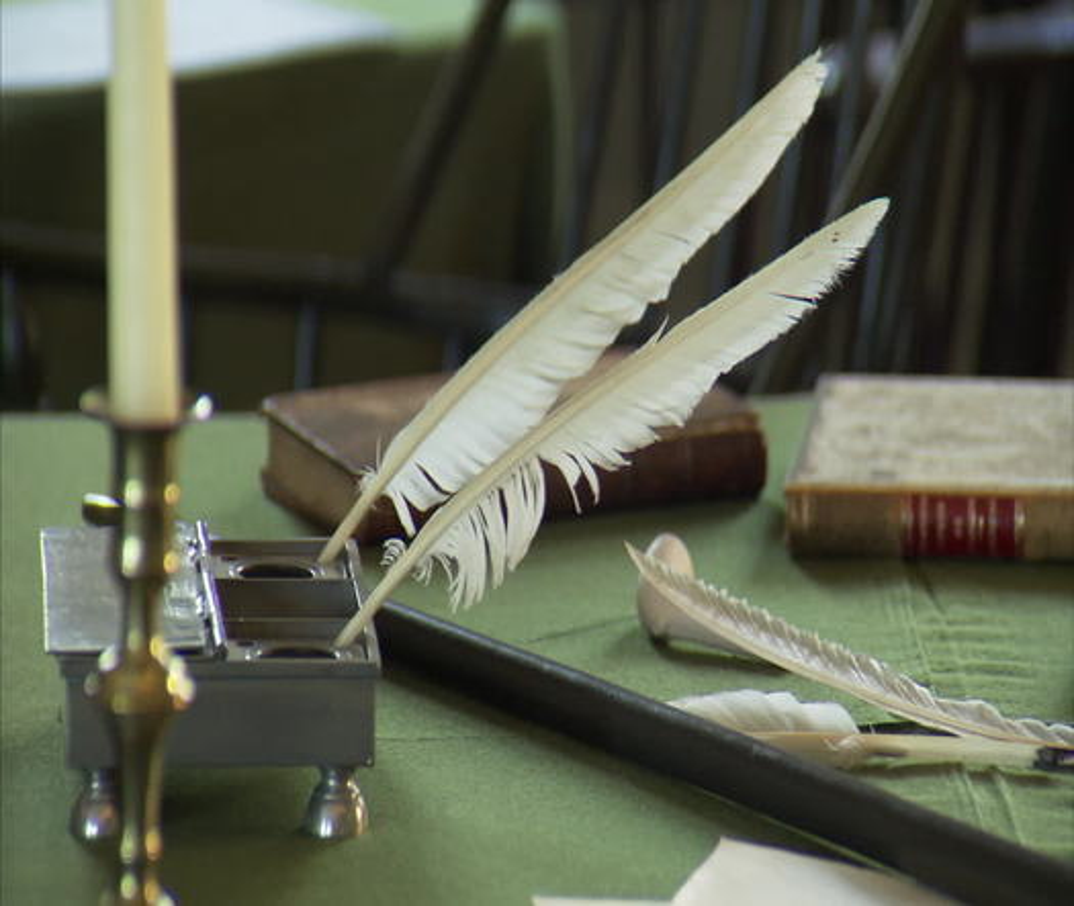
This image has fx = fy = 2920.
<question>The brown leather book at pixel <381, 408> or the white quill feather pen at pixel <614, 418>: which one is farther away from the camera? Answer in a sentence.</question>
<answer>For the brown leather book at pixel <381, 408> versus the white quill feather pen at pixel <614, 418>, the deeper object is the brown leather book.</answer>
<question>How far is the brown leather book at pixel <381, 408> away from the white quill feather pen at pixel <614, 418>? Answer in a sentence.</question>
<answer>The actual distance between the brown leather book at pixel <381, 408> and the white quill feather pen at pixel <614, 418> is close to 32.9 cm.</answer>
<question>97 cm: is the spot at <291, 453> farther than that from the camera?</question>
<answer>yep</answer>
